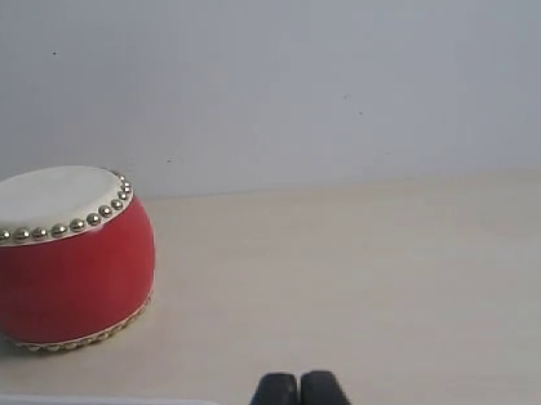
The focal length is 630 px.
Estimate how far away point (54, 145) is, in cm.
68.2
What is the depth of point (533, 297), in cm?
48.6
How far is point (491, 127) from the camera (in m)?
0.677
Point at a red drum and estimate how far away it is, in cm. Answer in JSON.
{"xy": [56, 252], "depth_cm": 42.1}
